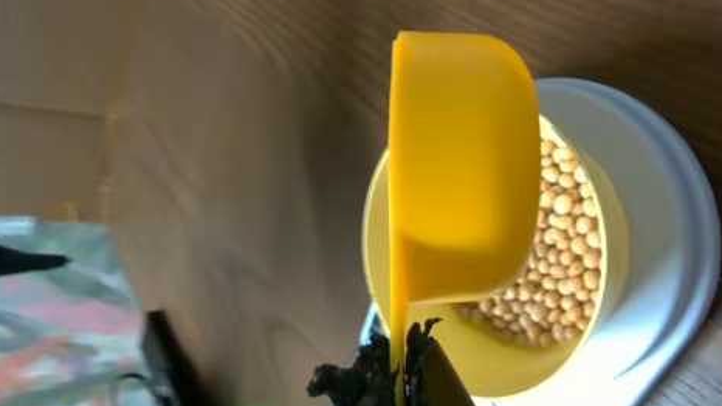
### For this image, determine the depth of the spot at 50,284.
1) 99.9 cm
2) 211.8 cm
1

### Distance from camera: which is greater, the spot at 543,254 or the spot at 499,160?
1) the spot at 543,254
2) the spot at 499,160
1

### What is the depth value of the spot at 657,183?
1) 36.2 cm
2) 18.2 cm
2

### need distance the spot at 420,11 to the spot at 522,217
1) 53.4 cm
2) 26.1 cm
2

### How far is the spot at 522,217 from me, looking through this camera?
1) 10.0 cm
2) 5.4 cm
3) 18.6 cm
1

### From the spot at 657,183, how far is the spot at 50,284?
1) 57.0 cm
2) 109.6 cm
2

